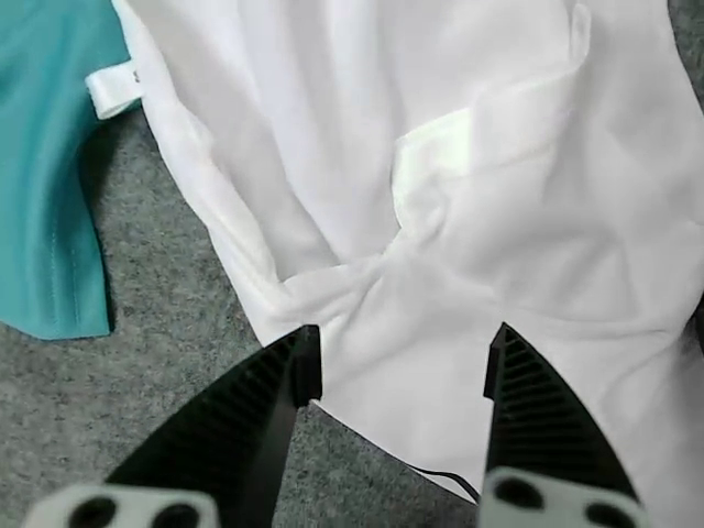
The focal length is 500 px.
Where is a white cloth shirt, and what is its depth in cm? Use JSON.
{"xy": [462, 198], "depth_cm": 18.2}
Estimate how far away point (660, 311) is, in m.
0.194
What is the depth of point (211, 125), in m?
0.175
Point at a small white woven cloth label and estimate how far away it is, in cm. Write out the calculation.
Location: (111, 90)
Endpoints: (92, 98), (139, 82)
Apparent size = sqrt((139 - 92)**2 + (98 - 82)**2) = 50 px
Physical size ~ 1.6 cm
Distance from the camera = focal length * physical size / apparent size = 500 * 1.6 / 50 = 16.0 cm
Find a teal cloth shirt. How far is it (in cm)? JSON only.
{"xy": [44, 165], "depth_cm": 16.8}
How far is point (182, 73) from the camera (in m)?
0.170
